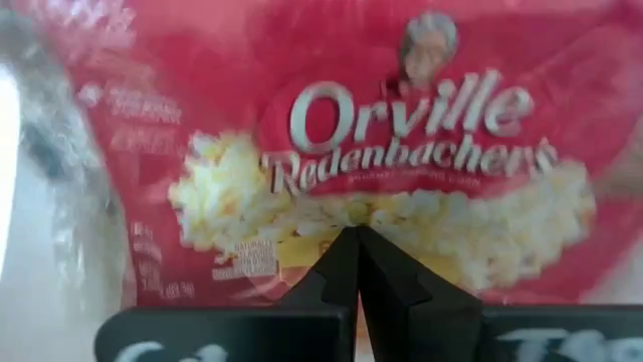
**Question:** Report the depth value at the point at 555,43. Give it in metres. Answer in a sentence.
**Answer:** The z-distance from the camera to the point at 555,43 is 0.085 metres.

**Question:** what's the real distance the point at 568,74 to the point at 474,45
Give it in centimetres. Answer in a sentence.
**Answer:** The distance of the point at 568,74 from the point at 474,45 is about 2.8 centimetres.

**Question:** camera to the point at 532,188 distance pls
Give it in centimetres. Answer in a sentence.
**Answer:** The camera is separated from the point at 532,188 by 9.7 centimetres.

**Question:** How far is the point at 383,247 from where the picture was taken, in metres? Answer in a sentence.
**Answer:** The distance from the camera to the point at 383,247 is 0.087 metres.

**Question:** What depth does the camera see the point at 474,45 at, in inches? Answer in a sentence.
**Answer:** The point at 474,45 appears at a camera distance of 3.3 inches.

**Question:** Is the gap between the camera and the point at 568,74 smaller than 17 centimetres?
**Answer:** yes

